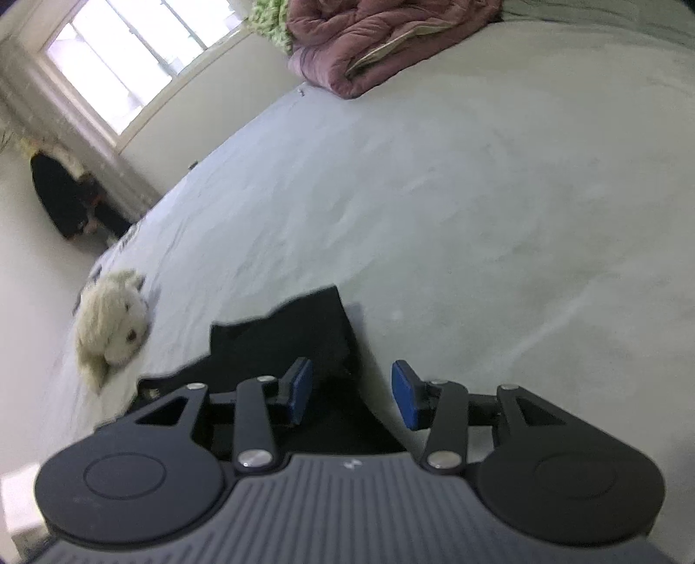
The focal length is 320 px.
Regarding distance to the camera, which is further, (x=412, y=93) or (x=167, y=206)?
(x=167, y=206)

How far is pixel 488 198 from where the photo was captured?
23.5 cm

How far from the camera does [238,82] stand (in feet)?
5.949

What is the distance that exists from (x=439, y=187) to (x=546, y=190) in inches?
3.85

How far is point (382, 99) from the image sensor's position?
49.1cm

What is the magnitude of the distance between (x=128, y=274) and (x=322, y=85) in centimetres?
59.7

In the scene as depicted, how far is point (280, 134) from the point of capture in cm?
69.6

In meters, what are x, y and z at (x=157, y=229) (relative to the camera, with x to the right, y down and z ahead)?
(-0.614, -0.191, 0.890)

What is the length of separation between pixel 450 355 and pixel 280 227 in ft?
0.916

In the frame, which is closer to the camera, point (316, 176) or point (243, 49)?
point (316, 176)

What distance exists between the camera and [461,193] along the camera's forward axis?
0.255m

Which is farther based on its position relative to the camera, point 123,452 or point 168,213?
point 168,213

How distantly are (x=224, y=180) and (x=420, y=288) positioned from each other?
0.663 m

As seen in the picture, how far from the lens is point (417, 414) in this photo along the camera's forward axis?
90 mm

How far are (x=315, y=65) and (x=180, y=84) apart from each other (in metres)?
1.852

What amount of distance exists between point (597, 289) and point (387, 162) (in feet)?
0.877

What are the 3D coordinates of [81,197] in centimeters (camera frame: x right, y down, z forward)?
(-196.6, -66.9, 168.2)

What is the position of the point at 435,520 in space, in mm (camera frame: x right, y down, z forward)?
(13, 36, 40)

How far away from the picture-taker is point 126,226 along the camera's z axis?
2.152 meters

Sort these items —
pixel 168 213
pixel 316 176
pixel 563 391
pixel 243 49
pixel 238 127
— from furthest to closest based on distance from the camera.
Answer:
1. pixel 238 127
2. pixel 243 49
3. pixel 168 213
4. pixel 316 176
5. pixel 563 391

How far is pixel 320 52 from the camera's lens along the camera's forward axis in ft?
1.898

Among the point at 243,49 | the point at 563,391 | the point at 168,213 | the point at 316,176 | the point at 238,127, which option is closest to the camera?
the point at 563,391

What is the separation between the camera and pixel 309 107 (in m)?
0.721
